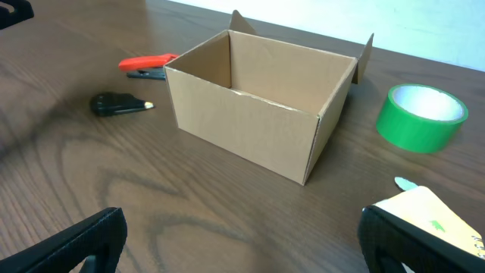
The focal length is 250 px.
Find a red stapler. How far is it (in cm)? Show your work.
Pixel: (142, 67)
Opposite edges: (148, 56), (148, 78)
Span in pixels = 78 - 56 = 22 px
True span ≈ 4.0 cm
Distance = focal length · true span / span in pixels = 250 · 4.0 / 22 = 45.5 cm
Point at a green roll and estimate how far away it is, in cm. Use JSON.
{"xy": [421, 124], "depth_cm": 28.6}
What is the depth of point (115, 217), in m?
0.090
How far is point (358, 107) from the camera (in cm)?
38.8
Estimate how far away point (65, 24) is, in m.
0.694
